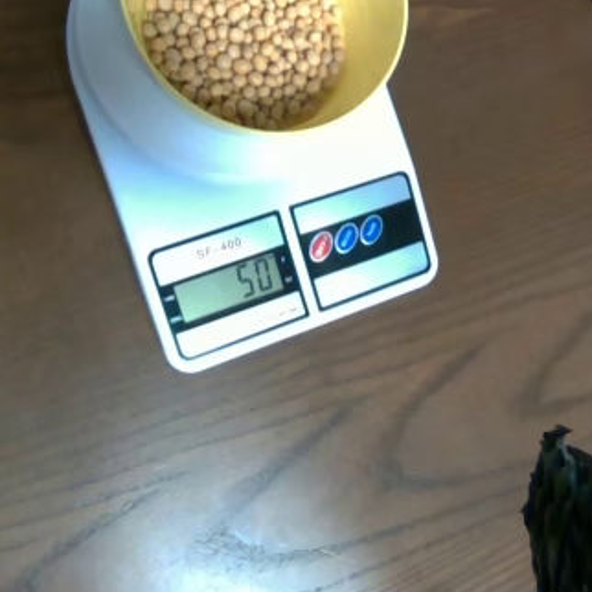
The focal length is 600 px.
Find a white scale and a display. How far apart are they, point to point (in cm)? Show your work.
White scale: at (276, 225), depth ≈ 29.4 cm
Display: at (247, 280), depth ≈ 29.1 cm
Difference across the image ≈ 3.1 cm
Depth difference = 29.4 − 29.1 = 0.3 cm
Straight-line distance = √(difference across the image² + depth difference²) = √(3.1² + 0.3²) = 3.1 cm
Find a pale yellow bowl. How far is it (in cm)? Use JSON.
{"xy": [370, 30], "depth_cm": 26.7}
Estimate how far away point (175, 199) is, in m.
0.28
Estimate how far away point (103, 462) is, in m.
0.29
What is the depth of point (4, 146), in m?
0.29
